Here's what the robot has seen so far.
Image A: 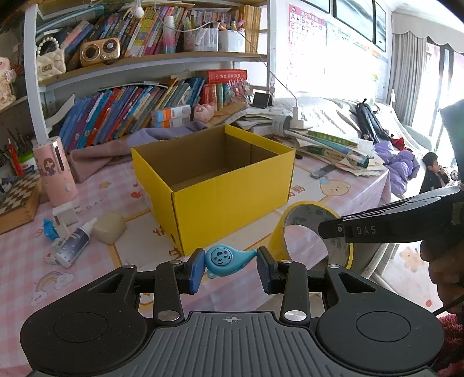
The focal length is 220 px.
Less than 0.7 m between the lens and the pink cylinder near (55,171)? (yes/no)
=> Yes.
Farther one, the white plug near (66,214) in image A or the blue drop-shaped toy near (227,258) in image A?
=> The white plug.
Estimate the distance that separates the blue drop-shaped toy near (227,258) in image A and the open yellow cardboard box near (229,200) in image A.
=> 0.182 m.
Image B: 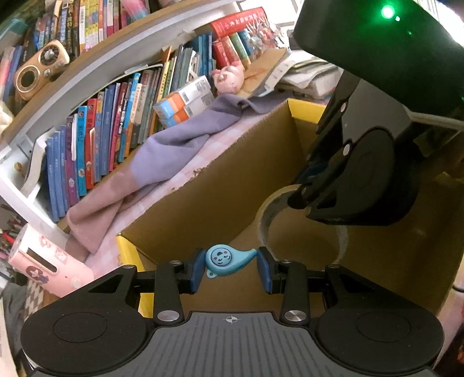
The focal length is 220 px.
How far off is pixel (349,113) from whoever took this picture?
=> 0.117 m.
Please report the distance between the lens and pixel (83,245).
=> 0.365 m.
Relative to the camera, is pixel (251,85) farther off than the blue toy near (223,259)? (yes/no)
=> Yes.
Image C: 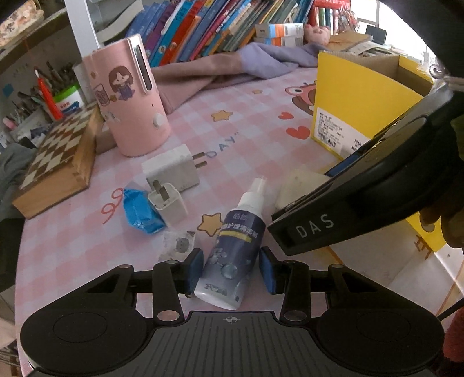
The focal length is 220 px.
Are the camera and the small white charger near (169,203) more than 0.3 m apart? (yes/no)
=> No.
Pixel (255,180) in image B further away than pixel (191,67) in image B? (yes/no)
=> No.
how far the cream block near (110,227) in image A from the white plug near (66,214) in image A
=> 0.136 m.
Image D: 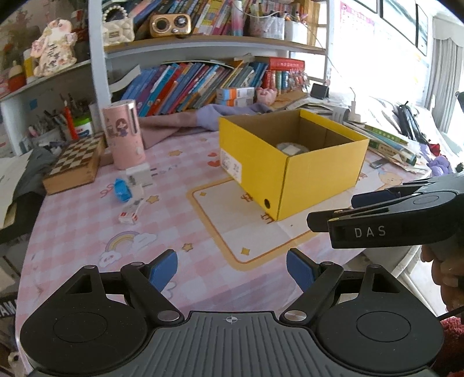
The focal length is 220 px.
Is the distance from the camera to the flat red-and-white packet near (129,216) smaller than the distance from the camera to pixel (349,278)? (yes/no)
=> No.
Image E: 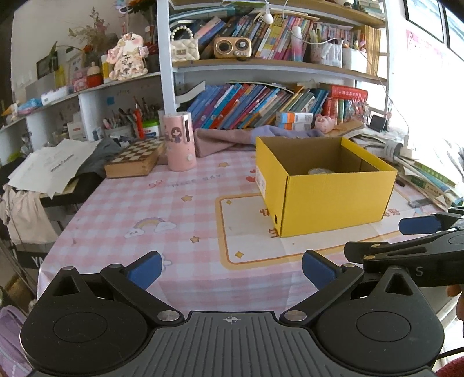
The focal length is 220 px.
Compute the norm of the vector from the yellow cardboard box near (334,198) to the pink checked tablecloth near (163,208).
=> 0.346 m.
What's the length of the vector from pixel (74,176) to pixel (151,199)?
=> 0.306 m.
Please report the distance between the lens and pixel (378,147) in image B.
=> 0.082 m.
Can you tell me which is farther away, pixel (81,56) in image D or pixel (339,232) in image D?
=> Pixel (81,56) in image D.
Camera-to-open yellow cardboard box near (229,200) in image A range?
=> 0.325 m.
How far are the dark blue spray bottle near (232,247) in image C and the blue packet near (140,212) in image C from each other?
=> 0.092 m.
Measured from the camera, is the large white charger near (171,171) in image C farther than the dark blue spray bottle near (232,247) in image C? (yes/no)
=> Yes.
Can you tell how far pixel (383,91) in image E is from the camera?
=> 0.756 m.
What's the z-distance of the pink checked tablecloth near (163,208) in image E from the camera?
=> 0.459 m.
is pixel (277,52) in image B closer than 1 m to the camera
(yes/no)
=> Yes.
